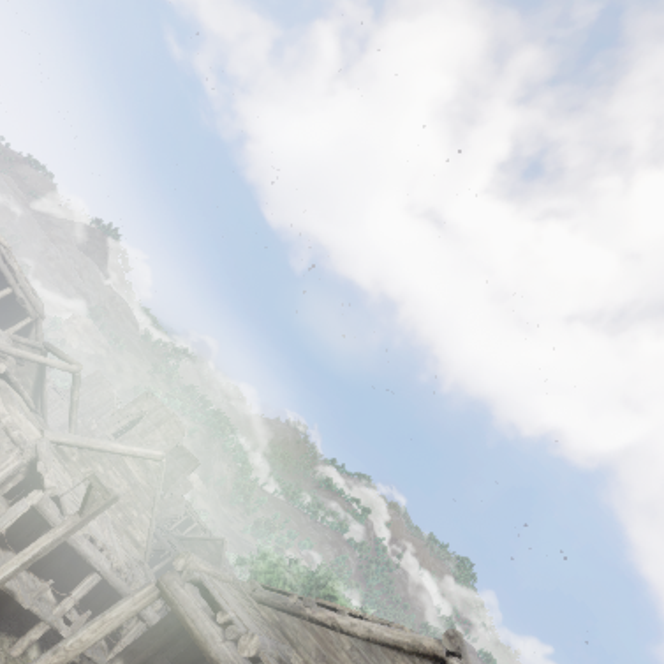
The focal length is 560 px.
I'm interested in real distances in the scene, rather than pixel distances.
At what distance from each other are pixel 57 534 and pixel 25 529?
26.9 feet

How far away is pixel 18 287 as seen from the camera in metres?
33.7

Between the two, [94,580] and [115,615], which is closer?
[115,615]

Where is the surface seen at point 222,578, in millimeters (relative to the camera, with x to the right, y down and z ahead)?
(-2587, 5762, 12758)

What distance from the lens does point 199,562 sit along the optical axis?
11.7 m

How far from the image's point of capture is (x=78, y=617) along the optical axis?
2080cm

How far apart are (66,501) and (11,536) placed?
9.69 feet

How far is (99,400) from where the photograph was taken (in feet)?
232

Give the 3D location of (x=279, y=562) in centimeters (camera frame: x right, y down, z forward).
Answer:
(-352, 1484, 3537)

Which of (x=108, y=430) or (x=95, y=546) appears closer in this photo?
(x=95, y=546)

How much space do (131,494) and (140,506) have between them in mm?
863

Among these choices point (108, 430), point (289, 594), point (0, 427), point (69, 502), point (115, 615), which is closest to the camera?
point (115, 615)

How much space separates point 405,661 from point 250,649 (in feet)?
11.7

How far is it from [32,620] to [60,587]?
1488mm

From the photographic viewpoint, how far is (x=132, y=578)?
20806 millimetres

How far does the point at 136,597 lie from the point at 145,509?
1276cm

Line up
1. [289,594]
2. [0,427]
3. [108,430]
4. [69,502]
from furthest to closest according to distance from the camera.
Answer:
1. [108,430]
2. [0,427]
3. [69,502]
4. [289,594]

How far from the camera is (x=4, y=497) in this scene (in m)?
18.4

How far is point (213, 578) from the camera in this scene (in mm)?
12326

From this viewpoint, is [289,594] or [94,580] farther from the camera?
[94,580]

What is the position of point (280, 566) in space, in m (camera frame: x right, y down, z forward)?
(-3.39, 15.00, 35.22)

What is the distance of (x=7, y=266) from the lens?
114 ft

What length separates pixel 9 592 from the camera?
1654cm
